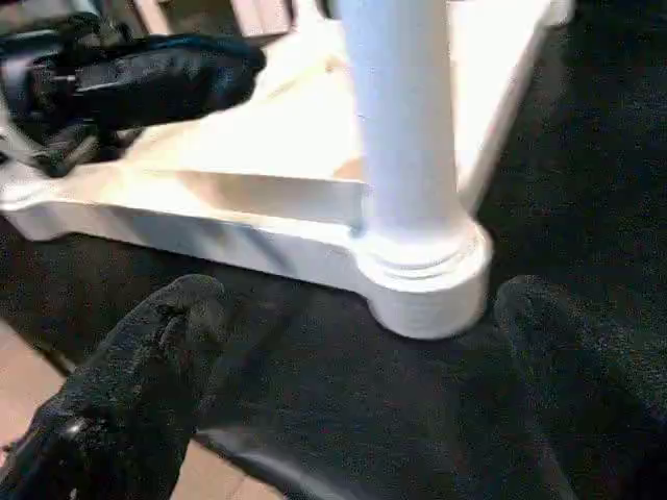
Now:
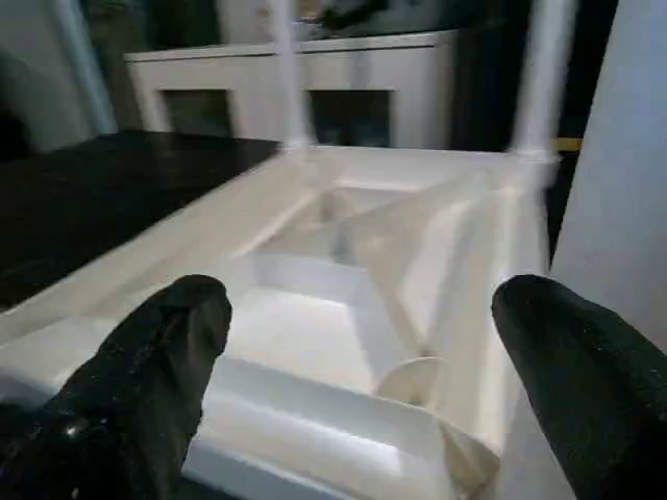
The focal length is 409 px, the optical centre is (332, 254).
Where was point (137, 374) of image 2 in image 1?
on the gripper
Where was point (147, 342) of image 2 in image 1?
on the gripper
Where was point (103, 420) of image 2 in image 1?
on the gripper
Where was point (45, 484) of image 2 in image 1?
on the gripper
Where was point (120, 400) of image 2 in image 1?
on the gripper
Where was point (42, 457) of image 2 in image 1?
on the gripper
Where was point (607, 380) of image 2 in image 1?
on the gripper
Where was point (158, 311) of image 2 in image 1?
on the gripper
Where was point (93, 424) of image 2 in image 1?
on the gripper
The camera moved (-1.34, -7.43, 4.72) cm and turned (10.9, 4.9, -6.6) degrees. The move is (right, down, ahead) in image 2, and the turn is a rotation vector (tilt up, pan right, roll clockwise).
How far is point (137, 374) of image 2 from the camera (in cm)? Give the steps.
Match in image 1: it moves with the camera, so can't triangulate
Depth ≈ 6.4 cm
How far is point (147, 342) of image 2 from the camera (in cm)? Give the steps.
Match in image 1: it moves with the camera, so can't triangulate
Depth ≈ 6.9 cm
